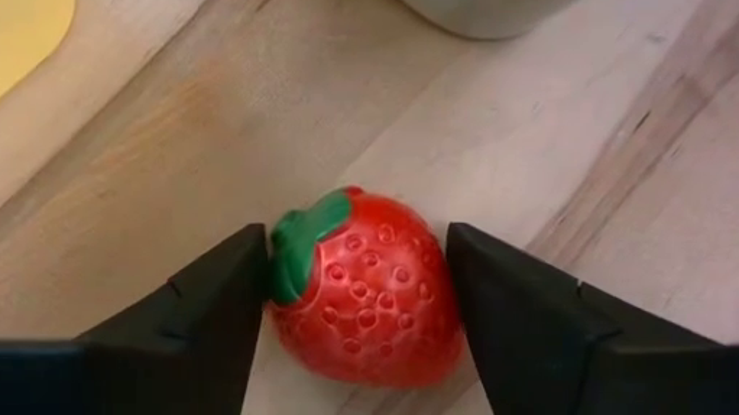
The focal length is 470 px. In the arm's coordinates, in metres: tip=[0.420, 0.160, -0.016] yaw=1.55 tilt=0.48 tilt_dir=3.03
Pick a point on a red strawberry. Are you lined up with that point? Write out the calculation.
Red strawberry: pixel (368, 307)
Spot straight below the gripper: (361, 240)
Error right in the picture ≈ -0.002 m
Error up in the picture ≈ -0.012 m
Picture right, in the arm's axes = (cos(yaw), sin(yaw)) = (cos(1.55), sin(1.55)) = (0.021, 1.000)
Picture up, in the arm's axes = (-sin(yaw), cos(yaw)) = (-1.000, 0.021)
Move = error right × picture right + error up × picture up = -0.002 × (0.021, 1.000) + (-0.012) × (-1.000, 0.021) = (0.012, -0.002) m
Goal = tip + move = (0.420, 0.160) + (0.012, -0.002) = (0.432, 0.158) m
Length of the move = √(0.012² + (-0.002)²) = 0.012 m
Lined up (within 0.02 m)? 0.012 < 0.02, so yes
